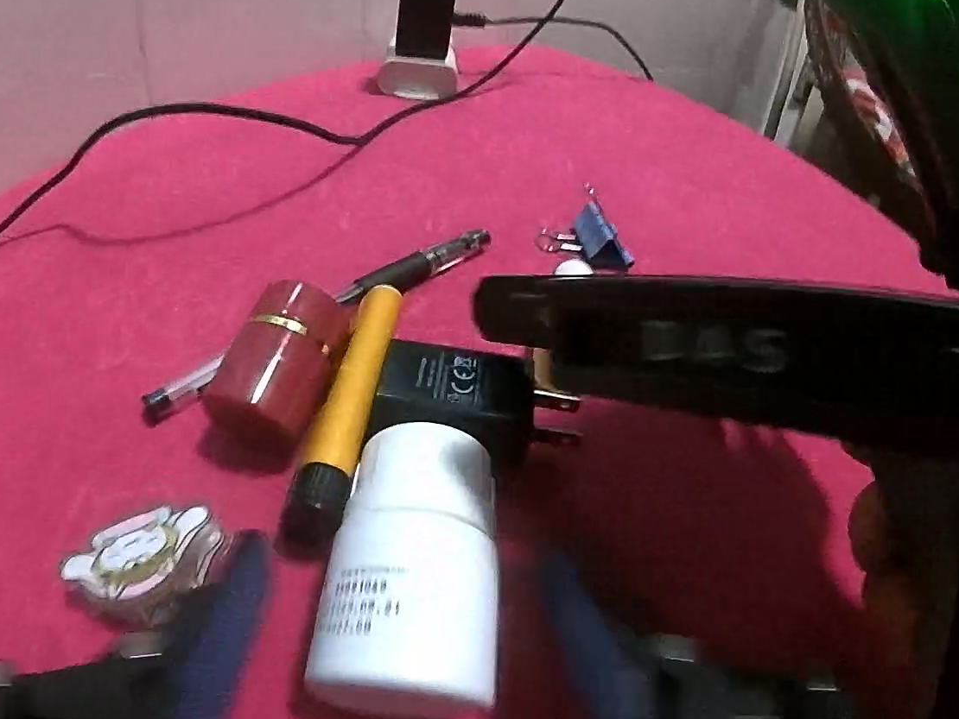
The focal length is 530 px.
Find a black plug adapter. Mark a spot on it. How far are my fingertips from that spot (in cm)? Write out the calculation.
Where the fingertips would meet: pixel (401, 555), depth ≈ 13.1 cm
Black plug adapter: pixel (454, 391), depth ≈ 13.8 cm
Ahead = object depth - fingertip depth = 13.8 - 13.1 = 0.7 cm
Right of the fingertips ≈ 1.4 cm
Down from the fingertips ≈ -4.1 cm
Straight-line distance = √(ahead² + right² + down²) = √(0.7² + 1.4² + (-4.1)²) = 4.4 cm
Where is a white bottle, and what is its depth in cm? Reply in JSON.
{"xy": [411, 585], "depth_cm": 9.0}
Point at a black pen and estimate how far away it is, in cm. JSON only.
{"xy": [411, 261], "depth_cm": 19.2}
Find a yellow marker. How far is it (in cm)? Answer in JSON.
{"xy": [346, 404], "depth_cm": 13.3}
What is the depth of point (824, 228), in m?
0.284
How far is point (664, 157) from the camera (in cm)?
31.0
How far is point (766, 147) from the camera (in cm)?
36.5
